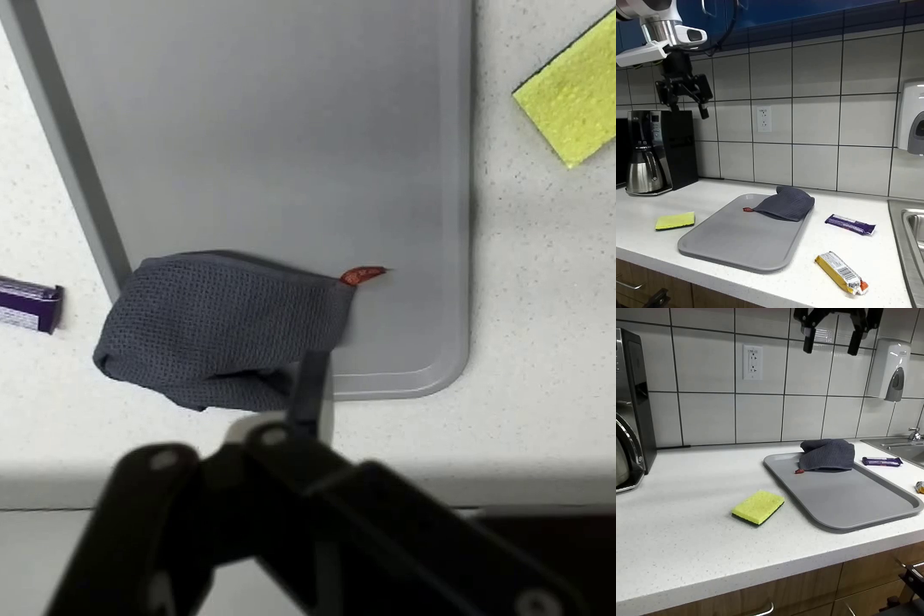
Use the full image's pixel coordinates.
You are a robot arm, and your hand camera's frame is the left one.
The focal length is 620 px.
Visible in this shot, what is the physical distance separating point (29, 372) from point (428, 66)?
474 millimetres

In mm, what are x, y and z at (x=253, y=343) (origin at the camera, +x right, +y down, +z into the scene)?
(-44, 29, 527)

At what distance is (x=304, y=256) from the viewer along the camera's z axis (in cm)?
52.4

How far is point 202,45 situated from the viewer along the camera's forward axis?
43.7cm

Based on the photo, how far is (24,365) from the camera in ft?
2.094

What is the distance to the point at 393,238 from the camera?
1.650 ft

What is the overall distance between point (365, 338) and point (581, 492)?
0.319 meters

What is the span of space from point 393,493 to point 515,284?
1.517 ft

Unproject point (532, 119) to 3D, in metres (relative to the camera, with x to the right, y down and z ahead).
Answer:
(0.156, -0.131, 0.418)

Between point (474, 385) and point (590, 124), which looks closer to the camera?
point (590, 124)

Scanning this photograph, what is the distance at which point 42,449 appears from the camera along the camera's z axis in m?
0.711

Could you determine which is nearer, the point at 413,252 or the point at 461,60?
the point at 461,60

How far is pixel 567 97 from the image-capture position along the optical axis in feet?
1.346

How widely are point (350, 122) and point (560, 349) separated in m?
0.284

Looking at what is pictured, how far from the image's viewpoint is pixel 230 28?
42.7 centimetres

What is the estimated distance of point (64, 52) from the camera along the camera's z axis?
0.451 m

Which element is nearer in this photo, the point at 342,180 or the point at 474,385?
the point at 342,180
